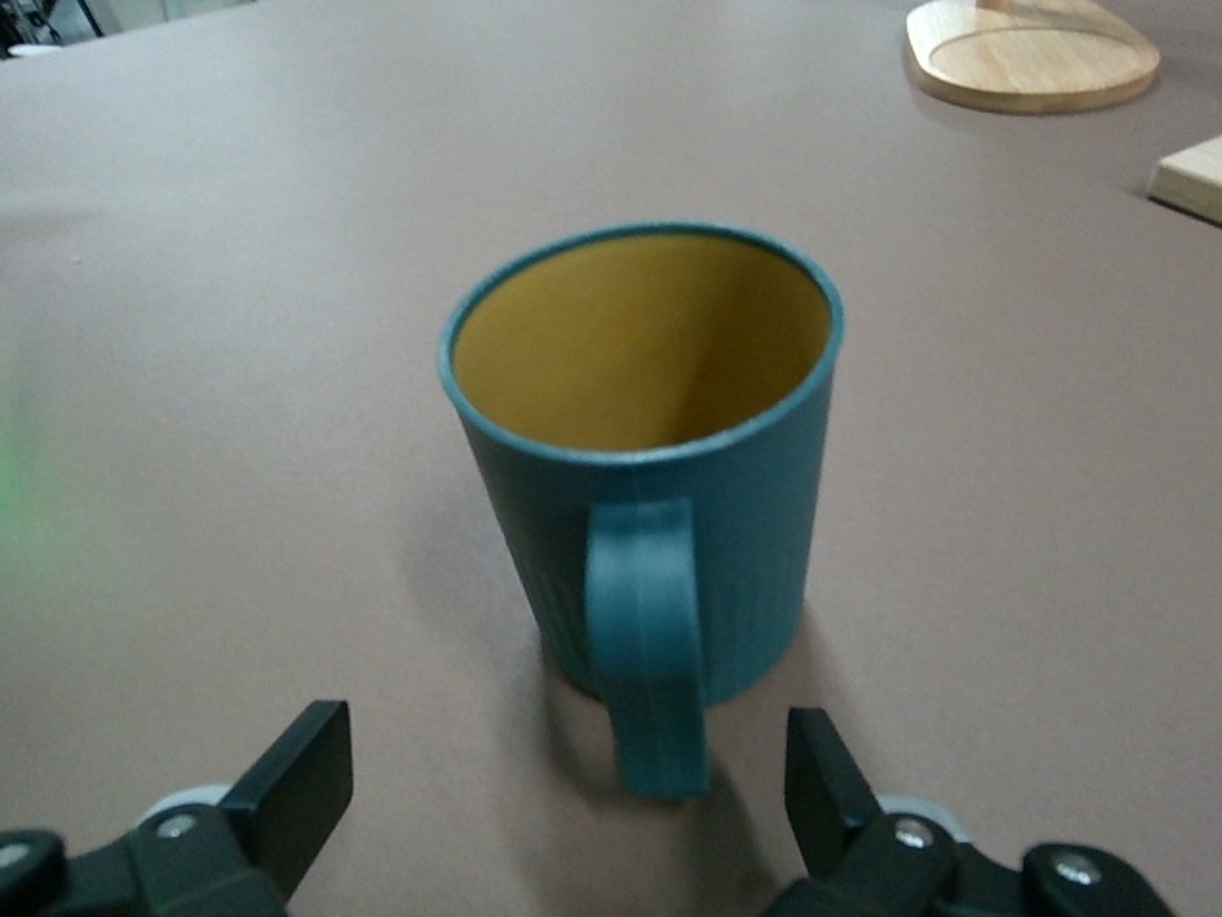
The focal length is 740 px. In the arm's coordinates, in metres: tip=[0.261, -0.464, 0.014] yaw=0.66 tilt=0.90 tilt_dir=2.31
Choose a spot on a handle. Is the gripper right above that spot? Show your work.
Handle: at (642, 619)
Spot straight below the gripper: (586, 791)
Offset right in the image: about 0.022 m
Offset up in the image: about -0.008 m, ignoring height (the point only appears above the landing spot because of the viewpoint)
Image right, in the arm's axes = (cos(yaw), sin(yaw)) = (cos(0.66), sin(0.66)) = (0.790, 0.613)
Image up, in the arm's axes = (-sin(yaw), cos(yaw)) = (-0.613, 0.790)
Move = offset right * image right + offset up * image up = 0.022 * (0.790, 0.613) + (-0.008) * (-0.613, 0.790) = (0.022, 0.007) m
Target = tip + move = (0.261, -0.464) + (0.022, 0.007) = (0.283, -0.457) m
Distance to move = sqrt(0.022^2 + 0.007^2) = 0.023 m
Lined up (within 0.02 m)? 0.023 >= 0.02, so no
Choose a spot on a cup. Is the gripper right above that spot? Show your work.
Cup: at (638, 371)
Spot straight below the gripper: (586, 791)
Offset right in the image: about 0.022 m
Offset up in the image: about 0.095 m
Image right, in the arm's axes = (cos(yaw), sin(yaw)) = (cos(0.66), sin(0.66)) = (0.790, 0.613)
Image up, in the arm's axes = (-sin(yaw), cos(yaw)) = (-0.613, 0.790)
Move = offset right * image right + offset up * image up = 0.022 * (0.790, 0.613) + 0.095 * (-0.613, 0.790) = (-0.041, 0.089) m
Target = tip + move = (0.261, -0.464) + (-0.041, 0.089) = (0.220, -0.375) m
Distance to move = sqrt((-0.041)^2 + 0.089^2) = 0.098 m
Lined up (within 0.02 m)? 0.098 >= 0.02, so no
